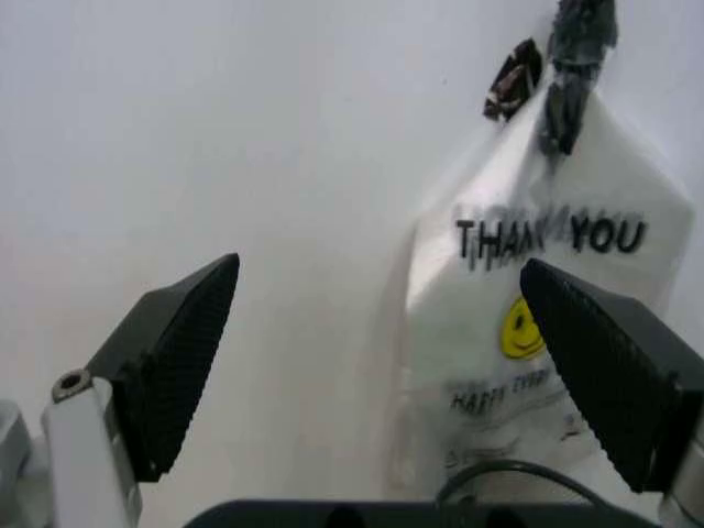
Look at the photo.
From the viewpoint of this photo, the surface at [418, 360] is 38.6 cm away.
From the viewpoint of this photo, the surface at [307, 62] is 34.4 cm away.
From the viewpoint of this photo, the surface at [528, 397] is 44.4 cm away.
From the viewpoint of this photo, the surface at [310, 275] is 40.5 cm away.
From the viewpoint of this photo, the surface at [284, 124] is 35.8 cm away.
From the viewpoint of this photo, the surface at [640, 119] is 38.9 cm away.
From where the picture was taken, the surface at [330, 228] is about 39.2 cm away.
